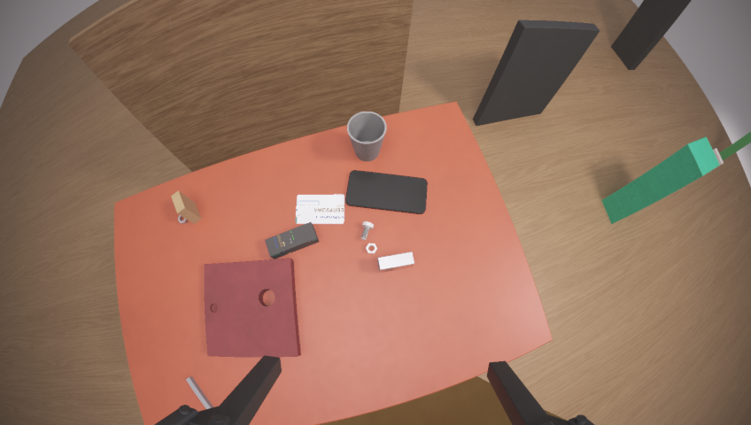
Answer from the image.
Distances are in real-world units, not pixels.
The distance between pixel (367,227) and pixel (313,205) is 105 millimeters.
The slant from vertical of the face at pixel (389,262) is 89°.
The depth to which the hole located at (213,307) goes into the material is 6 millimeters.
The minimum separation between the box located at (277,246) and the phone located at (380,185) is 69 millimeters.
